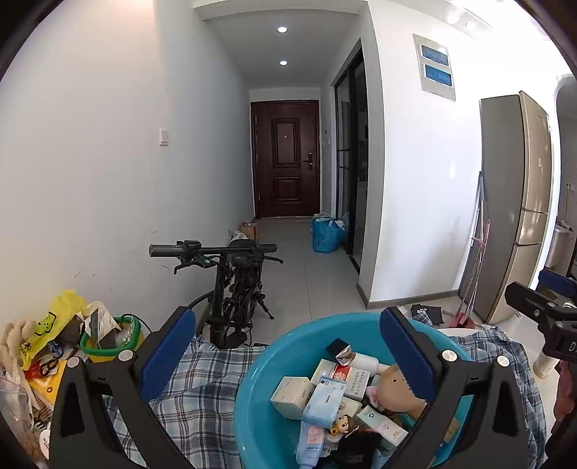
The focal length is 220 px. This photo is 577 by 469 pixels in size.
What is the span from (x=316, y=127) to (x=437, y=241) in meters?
3.021

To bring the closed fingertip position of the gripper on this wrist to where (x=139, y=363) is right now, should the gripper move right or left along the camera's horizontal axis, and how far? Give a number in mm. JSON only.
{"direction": "left", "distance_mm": 54}

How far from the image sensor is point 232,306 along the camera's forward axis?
3.163ft

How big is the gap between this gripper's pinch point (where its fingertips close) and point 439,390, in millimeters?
98

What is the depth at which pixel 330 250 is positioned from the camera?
2683 mm

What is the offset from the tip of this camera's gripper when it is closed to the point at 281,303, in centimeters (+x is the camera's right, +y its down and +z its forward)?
(-5.6, 45.0, 161.8)

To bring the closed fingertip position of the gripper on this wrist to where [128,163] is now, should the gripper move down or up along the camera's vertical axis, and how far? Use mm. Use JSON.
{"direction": "up", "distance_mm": 372}

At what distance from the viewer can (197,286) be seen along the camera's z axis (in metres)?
1.476

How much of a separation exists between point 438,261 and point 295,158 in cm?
303.1

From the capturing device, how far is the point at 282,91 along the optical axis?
3304 millimetres

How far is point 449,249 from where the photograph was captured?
1.457m

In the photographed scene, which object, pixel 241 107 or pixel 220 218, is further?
pixel 241 107

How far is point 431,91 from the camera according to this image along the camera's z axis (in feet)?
3.330

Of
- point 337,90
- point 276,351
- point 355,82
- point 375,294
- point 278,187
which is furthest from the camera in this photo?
point 278,187

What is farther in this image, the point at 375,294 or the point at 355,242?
the point at 355,242

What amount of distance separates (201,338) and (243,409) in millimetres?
273

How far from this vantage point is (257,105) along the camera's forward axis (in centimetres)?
341.4

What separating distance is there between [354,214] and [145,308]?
2.231 meters

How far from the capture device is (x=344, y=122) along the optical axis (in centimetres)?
235.2

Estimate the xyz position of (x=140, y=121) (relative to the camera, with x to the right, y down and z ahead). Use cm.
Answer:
(-67.0, -55.5, 72.1)

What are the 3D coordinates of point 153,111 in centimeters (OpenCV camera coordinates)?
(-67.1, -65.5, 80.2)

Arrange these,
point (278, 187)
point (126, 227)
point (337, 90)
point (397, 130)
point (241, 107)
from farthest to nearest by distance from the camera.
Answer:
point (278, 187) > point (241, 107) > point (337, 90) > point (397, 130) > point (126, 227)

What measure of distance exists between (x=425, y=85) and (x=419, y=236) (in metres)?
1.107

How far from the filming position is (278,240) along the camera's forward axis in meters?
3.100

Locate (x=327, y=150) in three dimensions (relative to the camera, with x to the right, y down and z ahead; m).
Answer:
(0.606, -1.458, 3.209)

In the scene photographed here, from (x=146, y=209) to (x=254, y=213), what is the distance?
3.202 meters
